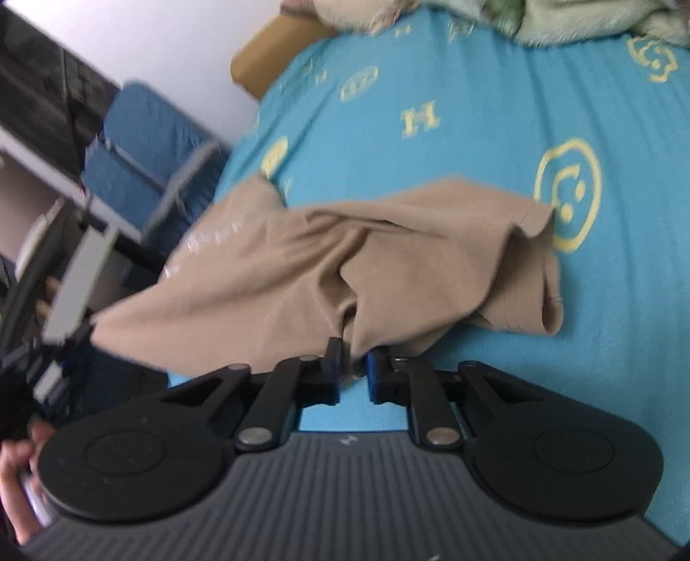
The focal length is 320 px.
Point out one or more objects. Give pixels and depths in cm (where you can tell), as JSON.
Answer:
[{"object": "tan T-shirt", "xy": [388, 258]}, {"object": "turquoise bed sheet", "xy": [560, 108], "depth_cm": 19.3}]

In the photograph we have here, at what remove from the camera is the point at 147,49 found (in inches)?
34.21

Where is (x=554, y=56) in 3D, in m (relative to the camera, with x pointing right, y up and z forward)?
(0.201, 0.208, 0.218)

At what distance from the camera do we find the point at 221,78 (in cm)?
102.6

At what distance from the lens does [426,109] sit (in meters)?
0.299

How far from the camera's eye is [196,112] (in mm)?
1145

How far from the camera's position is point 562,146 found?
0.179 meters

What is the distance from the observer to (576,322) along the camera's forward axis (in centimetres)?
13.1

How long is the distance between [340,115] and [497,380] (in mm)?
420

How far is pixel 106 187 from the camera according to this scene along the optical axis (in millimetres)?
1314

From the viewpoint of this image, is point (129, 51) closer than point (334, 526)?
No

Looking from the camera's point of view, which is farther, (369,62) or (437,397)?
(369,62)

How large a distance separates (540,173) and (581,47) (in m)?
0.182

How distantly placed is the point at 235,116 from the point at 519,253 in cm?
133.6

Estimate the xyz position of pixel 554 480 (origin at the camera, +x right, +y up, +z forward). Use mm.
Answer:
(35, -37, 38)

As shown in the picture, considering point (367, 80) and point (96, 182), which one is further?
point (96, 182)

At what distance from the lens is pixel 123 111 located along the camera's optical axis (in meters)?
1.027

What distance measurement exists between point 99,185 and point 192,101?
2.527 ft
